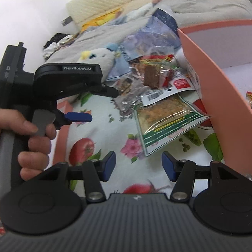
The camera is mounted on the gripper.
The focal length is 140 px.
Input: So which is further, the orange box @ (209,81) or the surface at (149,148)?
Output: the surface at (149,148)
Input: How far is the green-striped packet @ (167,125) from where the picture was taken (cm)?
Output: 20.7 centimeters
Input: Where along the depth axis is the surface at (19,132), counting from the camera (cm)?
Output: 11.9 centimeters
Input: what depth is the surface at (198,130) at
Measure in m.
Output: 0.206 meters
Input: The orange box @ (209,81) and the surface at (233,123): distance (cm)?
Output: 6.5 centimeters
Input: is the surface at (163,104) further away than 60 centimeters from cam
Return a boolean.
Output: false
